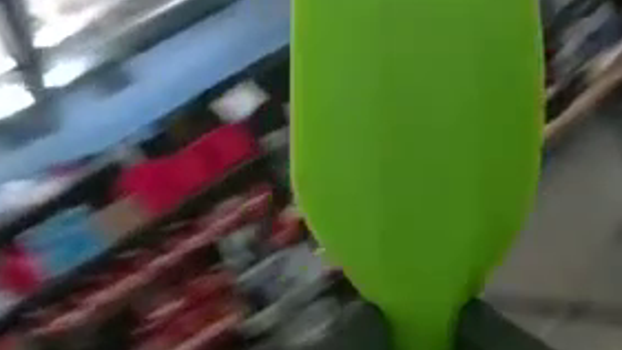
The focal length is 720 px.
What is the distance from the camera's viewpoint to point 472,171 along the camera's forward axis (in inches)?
3.93

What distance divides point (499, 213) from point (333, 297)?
226.1 centimetres

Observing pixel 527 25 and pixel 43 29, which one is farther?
pixel 43 29

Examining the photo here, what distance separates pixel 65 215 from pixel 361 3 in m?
2.346

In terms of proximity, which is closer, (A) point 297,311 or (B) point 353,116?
(B) point 353,116

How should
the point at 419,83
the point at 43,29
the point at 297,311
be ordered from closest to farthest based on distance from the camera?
the point at 419,83, the point at 297,311, the point at 43,29

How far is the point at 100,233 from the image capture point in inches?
90.68

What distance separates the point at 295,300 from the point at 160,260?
0.449 m

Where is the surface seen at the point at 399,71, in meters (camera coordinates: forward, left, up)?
(0.100, -0.013, 0.014)

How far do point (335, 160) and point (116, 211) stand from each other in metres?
2.306

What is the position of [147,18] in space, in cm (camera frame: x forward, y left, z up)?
(360.8, 80.3, 76.6)

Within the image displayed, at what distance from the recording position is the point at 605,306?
2837 mm

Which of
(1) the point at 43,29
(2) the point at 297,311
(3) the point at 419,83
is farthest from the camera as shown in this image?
(1) the point at 43,29

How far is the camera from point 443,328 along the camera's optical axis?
0.324 feet

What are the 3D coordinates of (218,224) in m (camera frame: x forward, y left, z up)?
(2.328, 0.297, -0.163)

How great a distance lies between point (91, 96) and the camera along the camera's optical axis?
11.618 ft

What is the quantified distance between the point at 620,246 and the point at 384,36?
11.304ft

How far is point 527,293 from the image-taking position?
3.356 meters

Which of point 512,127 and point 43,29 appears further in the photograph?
point 43,29

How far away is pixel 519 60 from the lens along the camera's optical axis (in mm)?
102

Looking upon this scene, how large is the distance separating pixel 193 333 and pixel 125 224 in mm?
411

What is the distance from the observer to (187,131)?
2.439 m

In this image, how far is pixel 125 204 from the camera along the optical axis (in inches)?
91.47
